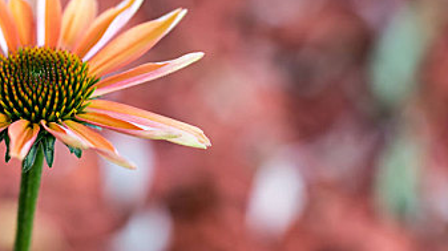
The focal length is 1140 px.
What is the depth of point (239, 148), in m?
0.56
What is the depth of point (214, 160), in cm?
55.0
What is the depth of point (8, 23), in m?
0.28
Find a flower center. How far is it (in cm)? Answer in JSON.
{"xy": [37, 84], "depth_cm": 27.3}
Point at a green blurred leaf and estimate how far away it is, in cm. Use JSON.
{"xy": [399, 57], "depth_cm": 58.0}
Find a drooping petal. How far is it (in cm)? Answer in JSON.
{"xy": [152, 121], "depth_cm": 25.3}
